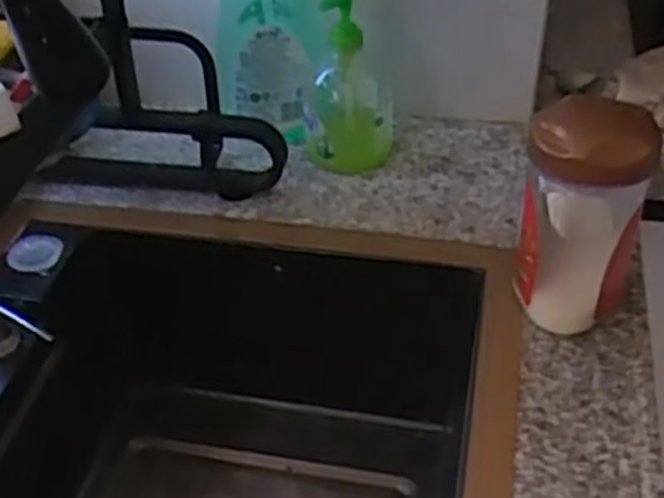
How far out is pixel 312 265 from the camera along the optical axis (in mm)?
768

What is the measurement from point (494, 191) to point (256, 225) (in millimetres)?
221

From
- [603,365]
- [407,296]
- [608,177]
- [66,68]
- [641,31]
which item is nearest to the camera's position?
[66,68]

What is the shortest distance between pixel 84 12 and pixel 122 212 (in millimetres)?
188

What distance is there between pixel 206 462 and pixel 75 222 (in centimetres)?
26.2

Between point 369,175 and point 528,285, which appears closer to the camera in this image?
point 528,285

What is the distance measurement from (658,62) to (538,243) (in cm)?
38.4

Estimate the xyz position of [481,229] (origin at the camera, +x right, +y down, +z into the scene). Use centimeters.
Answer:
(13.0, -1.7, 77.6)

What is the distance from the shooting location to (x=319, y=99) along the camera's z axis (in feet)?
2.780

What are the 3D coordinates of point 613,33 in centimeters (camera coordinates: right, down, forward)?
(34.3, -26.4, 109.8)

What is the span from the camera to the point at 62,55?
52.3 cm

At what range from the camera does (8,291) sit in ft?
2.383

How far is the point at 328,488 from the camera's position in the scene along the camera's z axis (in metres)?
0.814

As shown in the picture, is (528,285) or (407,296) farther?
(407,296)

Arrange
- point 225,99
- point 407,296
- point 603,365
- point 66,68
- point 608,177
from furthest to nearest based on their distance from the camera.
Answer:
point 225,99 > point 407,296 > point 603,365 > point 608,177 > point 66,68

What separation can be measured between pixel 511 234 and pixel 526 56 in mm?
397

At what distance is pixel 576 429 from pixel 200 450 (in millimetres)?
384

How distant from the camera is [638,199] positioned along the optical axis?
0.604 m

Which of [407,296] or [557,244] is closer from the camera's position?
[557,244]

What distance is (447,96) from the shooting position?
1.131 metres

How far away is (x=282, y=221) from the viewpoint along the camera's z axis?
0.797 meters

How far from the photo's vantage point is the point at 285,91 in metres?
0.861

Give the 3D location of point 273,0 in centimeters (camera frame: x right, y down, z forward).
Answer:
(-5.7, -24.0, 85.1)
